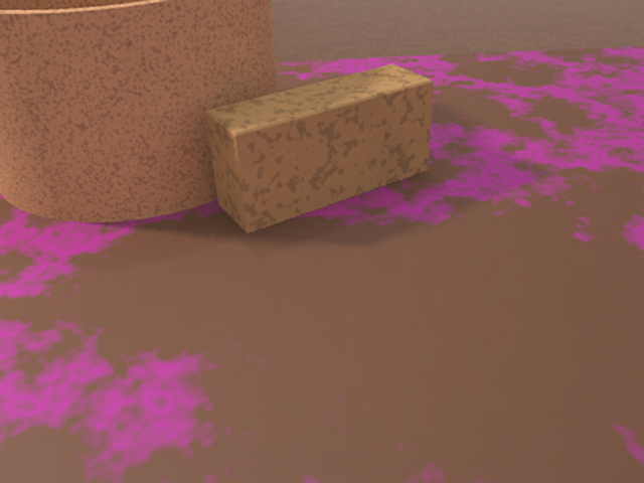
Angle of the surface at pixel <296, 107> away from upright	90 deg
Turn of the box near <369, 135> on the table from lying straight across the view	32 deg
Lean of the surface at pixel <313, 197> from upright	0 deg
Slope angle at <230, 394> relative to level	0 deg
